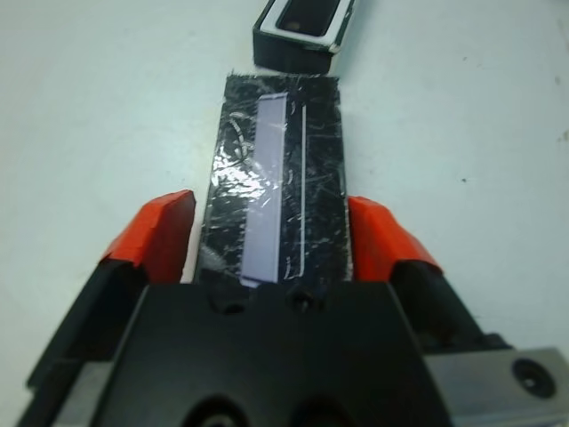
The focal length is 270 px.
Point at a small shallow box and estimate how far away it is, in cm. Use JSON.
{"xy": [299, 35], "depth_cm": 14.7}
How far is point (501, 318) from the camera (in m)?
0.11
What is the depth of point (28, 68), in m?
0.17
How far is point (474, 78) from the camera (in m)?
0.17
